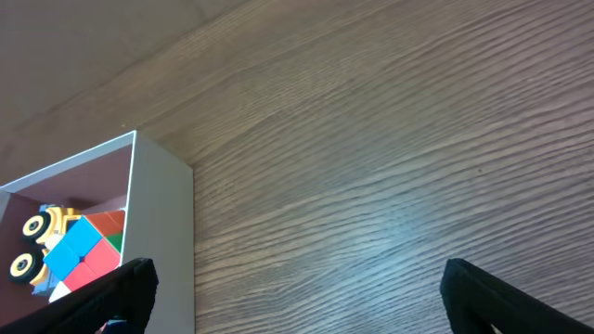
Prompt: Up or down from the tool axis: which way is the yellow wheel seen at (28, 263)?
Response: down

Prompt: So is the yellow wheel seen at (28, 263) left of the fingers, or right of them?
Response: left

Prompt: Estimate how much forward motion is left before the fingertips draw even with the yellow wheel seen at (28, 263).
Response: 0.161 m

